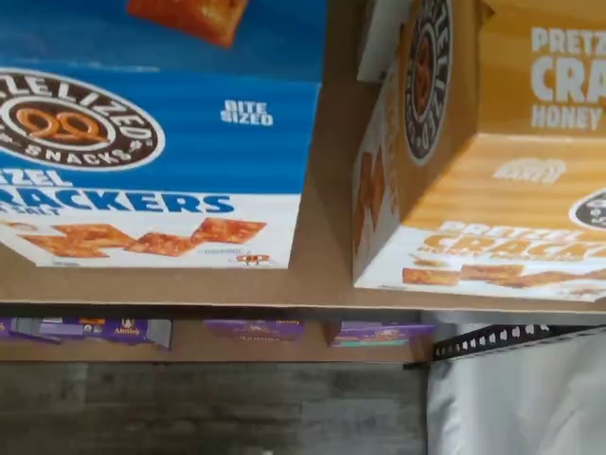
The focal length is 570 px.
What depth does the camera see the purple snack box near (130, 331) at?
75.8 centimetres
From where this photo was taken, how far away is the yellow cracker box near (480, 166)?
14.7 centimetres
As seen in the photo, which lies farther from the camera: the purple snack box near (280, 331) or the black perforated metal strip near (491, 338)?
the purple snack box
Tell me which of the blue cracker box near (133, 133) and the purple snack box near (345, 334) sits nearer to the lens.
the blue cracker box
